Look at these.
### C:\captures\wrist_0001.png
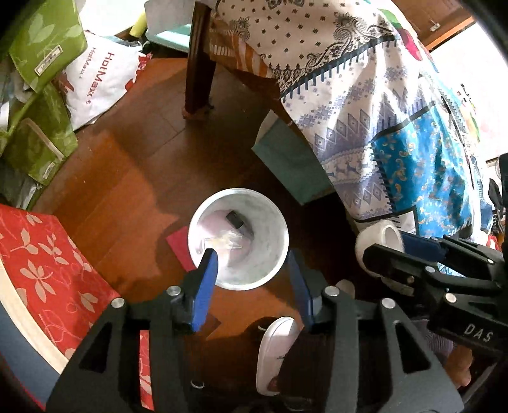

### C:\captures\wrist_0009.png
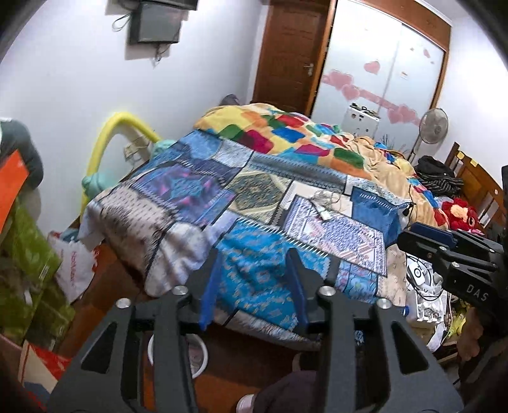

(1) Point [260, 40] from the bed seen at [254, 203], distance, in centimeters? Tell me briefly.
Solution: Looks like 286.8 cm.
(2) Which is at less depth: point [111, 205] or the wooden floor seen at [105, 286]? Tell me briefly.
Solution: Point [111, 205].
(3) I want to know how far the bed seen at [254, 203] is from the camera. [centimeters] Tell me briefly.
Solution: Around 53.9 cm.
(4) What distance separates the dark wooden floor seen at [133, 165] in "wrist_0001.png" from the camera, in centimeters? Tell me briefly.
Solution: Maybe 46.7 cm.
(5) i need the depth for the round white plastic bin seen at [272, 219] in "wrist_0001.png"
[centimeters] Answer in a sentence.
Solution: The depth is 38.3 cm.
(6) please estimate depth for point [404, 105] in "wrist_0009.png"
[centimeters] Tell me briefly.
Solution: Roughly 158.4 cm from the viewpoint.
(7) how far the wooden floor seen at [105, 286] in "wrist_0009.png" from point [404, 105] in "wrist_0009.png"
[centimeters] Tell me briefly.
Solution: Around 308.4 cm, point to point.
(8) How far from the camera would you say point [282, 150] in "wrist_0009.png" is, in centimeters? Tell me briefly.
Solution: 79.9 cm.
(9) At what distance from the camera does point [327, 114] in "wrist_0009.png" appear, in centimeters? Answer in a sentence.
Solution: It's about 201.9 cm away.
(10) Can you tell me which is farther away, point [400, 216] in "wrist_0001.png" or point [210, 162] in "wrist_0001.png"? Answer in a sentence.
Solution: That's point [210, 162] in "wrist_0001.png".
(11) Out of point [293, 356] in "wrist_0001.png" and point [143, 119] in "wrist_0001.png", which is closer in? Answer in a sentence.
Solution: The nearer one is point [293, 356] in "wrist_0001.png".
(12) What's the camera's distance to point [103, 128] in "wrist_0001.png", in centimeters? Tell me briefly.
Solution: Somewhere near 44.2 cm.
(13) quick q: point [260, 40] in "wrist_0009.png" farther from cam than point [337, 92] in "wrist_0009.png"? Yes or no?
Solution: yes
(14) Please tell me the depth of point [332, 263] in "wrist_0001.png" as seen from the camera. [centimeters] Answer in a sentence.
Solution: It's about 61.0 cm away.
